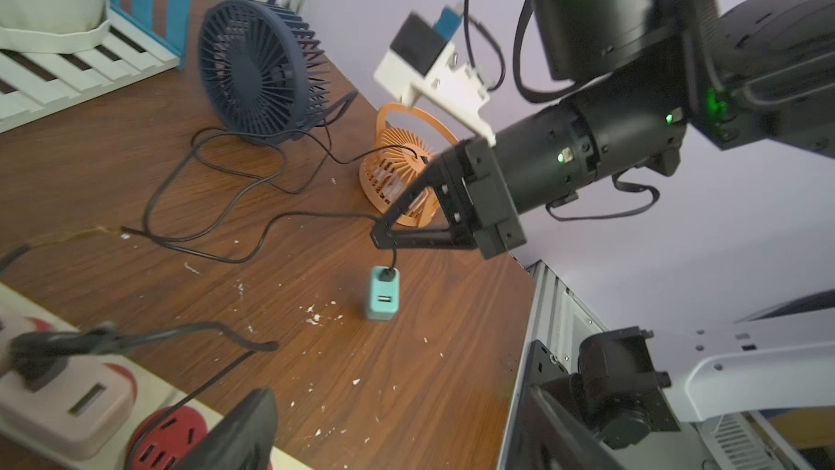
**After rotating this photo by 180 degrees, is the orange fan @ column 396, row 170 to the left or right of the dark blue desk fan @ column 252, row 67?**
Left.

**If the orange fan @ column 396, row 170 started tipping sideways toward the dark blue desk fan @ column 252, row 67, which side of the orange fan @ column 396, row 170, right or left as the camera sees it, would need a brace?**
Left.

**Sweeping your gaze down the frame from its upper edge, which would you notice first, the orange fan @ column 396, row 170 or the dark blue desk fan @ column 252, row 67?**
The dark blue desk fan.

